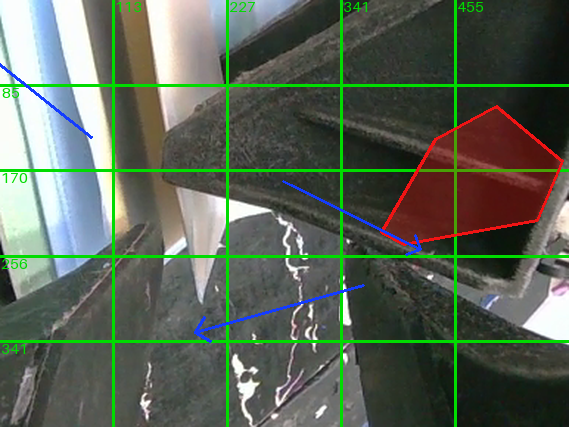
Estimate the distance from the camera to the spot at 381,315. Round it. 4 inches
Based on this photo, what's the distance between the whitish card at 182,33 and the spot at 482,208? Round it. 4 inches
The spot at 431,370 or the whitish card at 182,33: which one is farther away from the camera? The whitish card at 182,33
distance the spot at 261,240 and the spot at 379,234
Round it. 4 inches
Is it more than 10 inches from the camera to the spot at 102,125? No
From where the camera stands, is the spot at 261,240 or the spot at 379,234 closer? The spot at 379,234
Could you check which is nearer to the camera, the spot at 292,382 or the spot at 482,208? The spot at 482,208
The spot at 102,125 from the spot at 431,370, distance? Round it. 4 inches
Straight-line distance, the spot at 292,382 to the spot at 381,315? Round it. 7 inches
